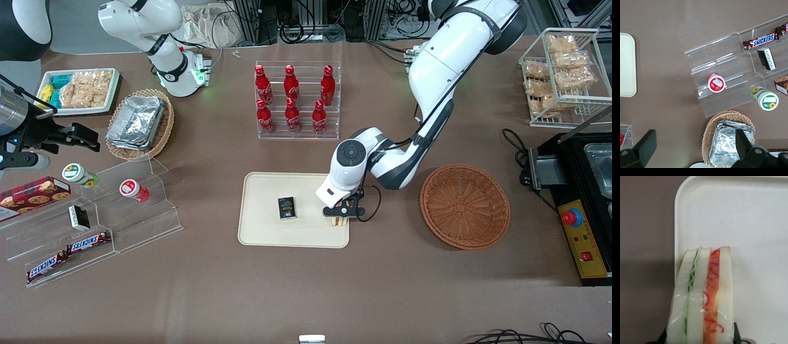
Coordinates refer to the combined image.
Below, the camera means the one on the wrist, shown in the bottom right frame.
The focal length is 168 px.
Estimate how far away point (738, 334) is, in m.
0.131
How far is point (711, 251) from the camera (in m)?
0.188
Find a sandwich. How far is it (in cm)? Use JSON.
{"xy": [701, 303], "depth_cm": 12.3}
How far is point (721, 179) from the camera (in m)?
0.185
